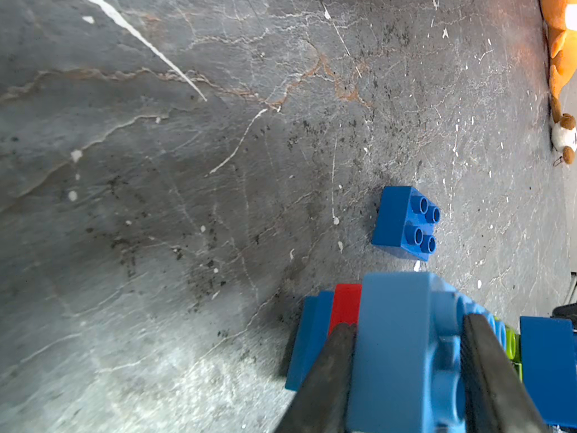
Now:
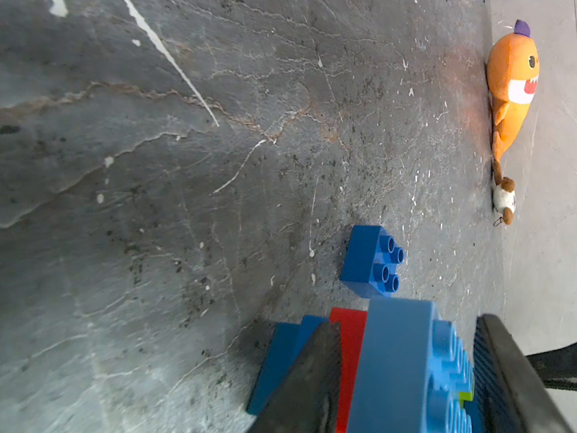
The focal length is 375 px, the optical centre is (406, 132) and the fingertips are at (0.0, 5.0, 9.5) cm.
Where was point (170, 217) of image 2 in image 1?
[161, 205]
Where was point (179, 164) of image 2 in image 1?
[164, 148]
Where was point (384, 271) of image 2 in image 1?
[417, 233]
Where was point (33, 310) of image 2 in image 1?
[14, 318]
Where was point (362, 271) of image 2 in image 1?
[393, 235]
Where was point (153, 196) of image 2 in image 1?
[137, 185]
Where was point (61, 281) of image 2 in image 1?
[42, 285]
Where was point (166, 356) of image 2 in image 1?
[176, 342]
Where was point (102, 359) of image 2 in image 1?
[103, 354]
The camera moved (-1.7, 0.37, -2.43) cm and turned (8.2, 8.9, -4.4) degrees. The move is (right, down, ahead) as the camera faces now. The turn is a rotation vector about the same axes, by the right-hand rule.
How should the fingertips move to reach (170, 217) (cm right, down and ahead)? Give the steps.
Same point in image 1: (161, 205)
Lens distortion: small
Without the rotation = (161, 205) rotated by (-8.2, -8.9, 4.4) degrees = (47, 251)
Disparity in x = 47 − 170 = -123 px
Pixels from centre = 47 − 406 = -359 px
Depth = (focal length × move right − pixels from centre × move ahead) ÷ disparity = (375 × (-1.7) − (-359) × (-2.43)) ÷ (-123) = (-637.5 − 872.37) ÷ (-123) = -1509.87 ÷ (-123) = 12.3 cm
Right of the camera ≈ -7.8 cm
Down from the camera ≈ 2.6 cm
From the fingertips = (right, down, depth) − fingertips = (-7.8, 2.6, 12.3) − (0.0, 5.0, 9.5) = (-7.8, -2.4, 2.8) cm
If I closed now, would that point be between the fingertips? no
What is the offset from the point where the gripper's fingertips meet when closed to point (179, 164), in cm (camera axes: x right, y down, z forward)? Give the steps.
Same point in image 1: (164, 148)
Lens distortion: small
Without the rotation = (164, 148) rotated by (-8.2, -8.9, 4.4) degrees = (64, 184)
Disparity in x = 64 − 179 = -115 px
Pixels from centre = 64 − 406 = -342 px
Depth = (focal length × move right − pixels from centre × move ahead) ÷ disparity = (375 × (-1.7) − (-342) × (-2.43)) ÷ (-115) = (-637.5 − 831.06) ÷ (-115) = -1468.56 ÷ (-115) = 12.8 cm
Right of the camera = (x − centre x) × depth ÷ focal length = (179 − 406) × 12.8 ÷ 375 = -7.7 cm
Down from the camera = (y − centre y) × depth ÷ focal length = (164 − 132) × 12.8 ÷ 375 = 1.1 cm
From the fingertips = (right, down, depth) − fingertips = (-7.7, 1.1, 12.8) − (0.0, 5.0, 9.5) = (-7.7, -3.9, 3.3) cm
If I closed now, would that point be between the fingertips? no
